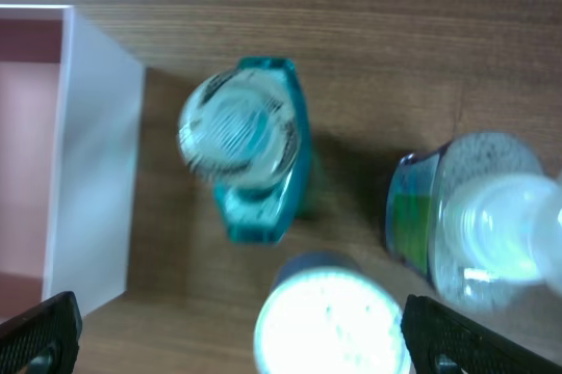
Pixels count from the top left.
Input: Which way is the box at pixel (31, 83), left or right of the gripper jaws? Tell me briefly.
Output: From what I can see, left.
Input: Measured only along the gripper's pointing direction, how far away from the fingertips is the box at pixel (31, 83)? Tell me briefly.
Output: 22.9 centimetres forward.
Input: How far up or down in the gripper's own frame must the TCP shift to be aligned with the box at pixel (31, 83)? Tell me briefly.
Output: Move 3.1 centimetres up.
